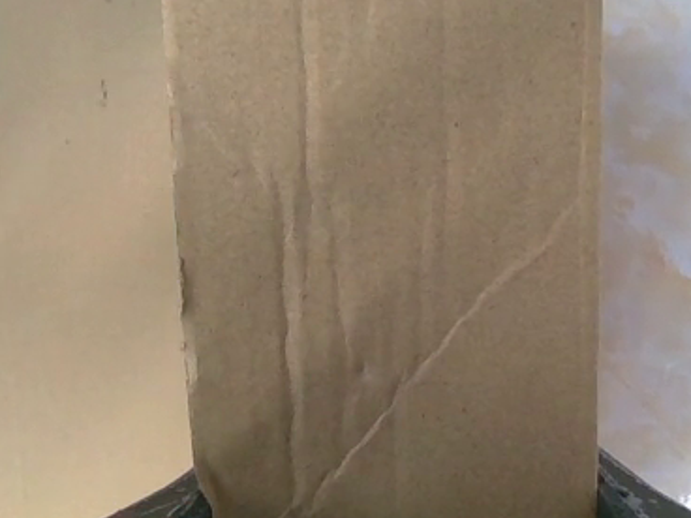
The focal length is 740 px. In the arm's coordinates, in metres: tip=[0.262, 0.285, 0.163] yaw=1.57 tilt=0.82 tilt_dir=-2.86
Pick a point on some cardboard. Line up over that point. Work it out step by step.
Cardboard: at (383, 53)
Going straight down, the gripper lands at: (413, 445)
Offset right in the image ≈ 0.009 m (measured in the arm's xy plane; from this camera angle, the point appears left of the landing spot)
Offset up in the image ≈ 0.063 m
Image right, in the arm's axes = (cos(yaw), sin(yaw)) = (cos(1.57), sin(1.57)) = (0.001, 1.000)
Image up, in the arm's axes = (-sin(yaw), cos(yaw)) = (-1.000, 0.001)
Move = offset right × image right + offset up × image up = 0.009 × (0.001, 1.000) + 0.063 × (-1.000, 0.001) = (-0.063, 0.009) m
Target = tip + move = (0.262, 0.285) + (-0.063, 0.009) = (0.199, 0.294) m
Distance to move = √((-0.063)² + 0.009²) = 0.064 m
Already lined up (within 0.02 m)? 0.064 ≥ 0.02, so no
